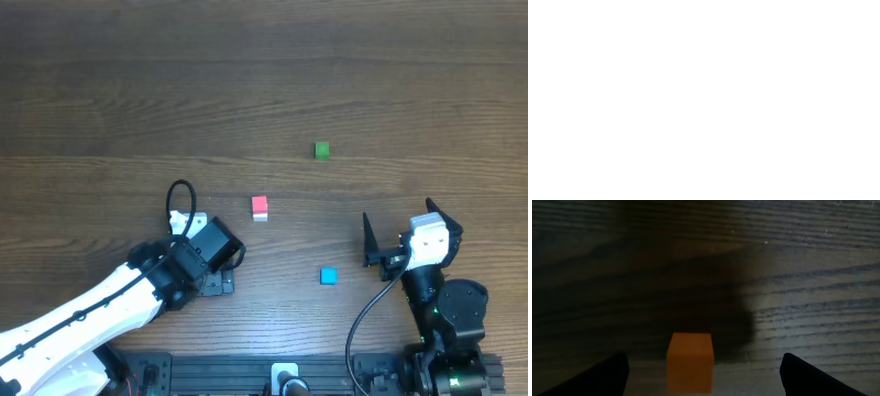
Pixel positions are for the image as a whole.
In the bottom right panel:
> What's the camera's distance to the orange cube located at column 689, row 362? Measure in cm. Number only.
9.3
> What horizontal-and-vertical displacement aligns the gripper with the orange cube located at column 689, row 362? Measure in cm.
0.6 left, 0.4 up
